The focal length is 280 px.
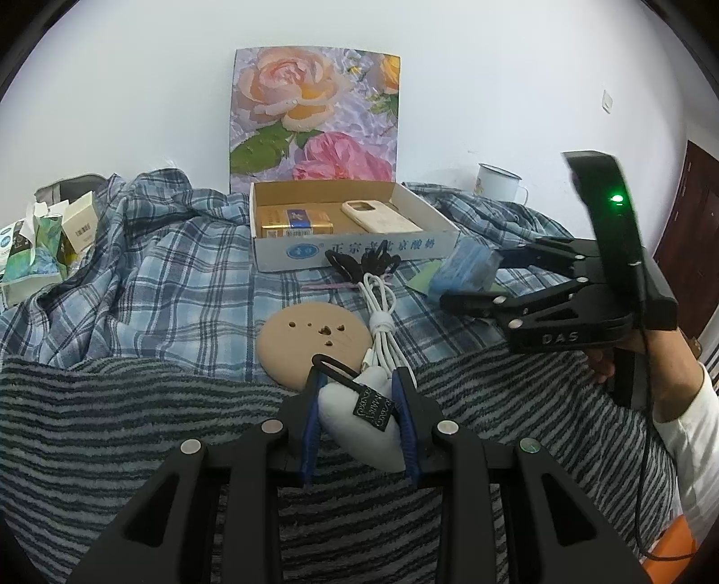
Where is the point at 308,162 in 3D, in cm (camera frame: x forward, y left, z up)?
(42.0, 8.6, 23.7)

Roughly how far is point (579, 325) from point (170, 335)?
0.944 feet

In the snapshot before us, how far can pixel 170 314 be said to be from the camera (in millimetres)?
208

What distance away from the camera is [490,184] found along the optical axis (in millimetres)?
508

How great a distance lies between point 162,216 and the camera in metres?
0.305

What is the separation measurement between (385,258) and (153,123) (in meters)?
0.490

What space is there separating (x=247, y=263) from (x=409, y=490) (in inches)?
10.42

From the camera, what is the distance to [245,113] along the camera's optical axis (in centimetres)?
34.8

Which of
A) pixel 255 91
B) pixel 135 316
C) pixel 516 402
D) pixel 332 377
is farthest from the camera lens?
pixel 255 91

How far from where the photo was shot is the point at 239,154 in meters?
0.378

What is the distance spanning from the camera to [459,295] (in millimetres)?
188

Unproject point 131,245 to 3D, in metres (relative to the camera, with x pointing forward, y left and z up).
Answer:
(0.258, 0.292, 0.073)

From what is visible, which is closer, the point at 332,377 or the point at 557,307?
the point at 332,377

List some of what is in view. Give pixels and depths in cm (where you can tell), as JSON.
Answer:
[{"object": "white mug", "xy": [499, 183], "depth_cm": 49.7}, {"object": "tan round disc", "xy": [313, 344], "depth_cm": 18.4}, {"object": "plaid cloth", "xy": [157, 279], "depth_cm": 22.8}, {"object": "white plush toy", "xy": [359, 426], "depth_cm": 8.9}, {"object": "striped blanket", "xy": [135, 426]}]

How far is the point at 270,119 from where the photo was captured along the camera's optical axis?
0.366 meters

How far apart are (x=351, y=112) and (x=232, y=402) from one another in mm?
471

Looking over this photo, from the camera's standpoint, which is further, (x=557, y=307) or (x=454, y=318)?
(x=454, y=318)

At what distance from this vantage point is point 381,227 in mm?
353
